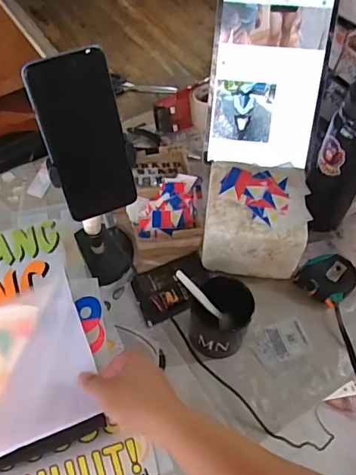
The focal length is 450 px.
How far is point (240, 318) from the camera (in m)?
0.579
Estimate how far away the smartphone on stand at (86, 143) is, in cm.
44.4
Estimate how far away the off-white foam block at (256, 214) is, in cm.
68.9
